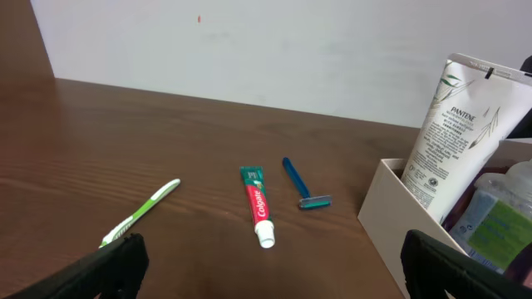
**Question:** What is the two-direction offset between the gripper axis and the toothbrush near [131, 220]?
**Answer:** 0.153 metres to the left and 0.131 metres down

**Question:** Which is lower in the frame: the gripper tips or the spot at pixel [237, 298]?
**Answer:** the spot at pixel [237, 298]

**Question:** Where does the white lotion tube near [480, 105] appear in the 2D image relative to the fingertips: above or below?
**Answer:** above

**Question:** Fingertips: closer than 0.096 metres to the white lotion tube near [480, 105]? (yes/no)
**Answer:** no

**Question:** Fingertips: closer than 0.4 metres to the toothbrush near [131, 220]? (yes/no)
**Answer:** yes

